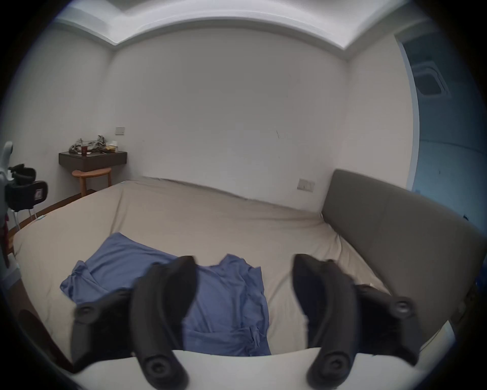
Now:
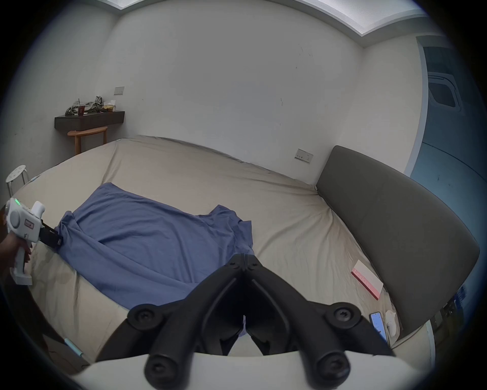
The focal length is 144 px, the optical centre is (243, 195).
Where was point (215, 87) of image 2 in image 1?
[212, 127]
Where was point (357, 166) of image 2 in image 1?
[359, 188]
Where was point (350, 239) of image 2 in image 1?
[360, 263]
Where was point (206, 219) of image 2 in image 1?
[217, 269]
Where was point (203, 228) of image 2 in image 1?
[215, 279]
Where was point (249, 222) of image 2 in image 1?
[258, 269]
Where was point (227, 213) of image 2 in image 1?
[237, 262]
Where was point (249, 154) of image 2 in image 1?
[252, 190]
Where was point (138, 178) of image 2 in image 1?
[145, 227]
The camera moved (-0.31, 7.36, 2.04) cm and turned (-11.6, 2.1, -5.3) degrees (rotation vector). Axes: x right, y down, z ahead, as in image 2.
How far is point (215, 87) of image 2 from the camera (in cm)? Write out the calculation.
Match in image 1: (212, 127)
Lens distortion: too large to triangulate
Depth ≈ 104.9 cm
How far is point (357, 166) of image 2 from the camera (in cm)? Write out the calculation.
Match in image 1: (359, 188)
Lens distortion: too large to triangulate
Depth ≈ 85.6 cm
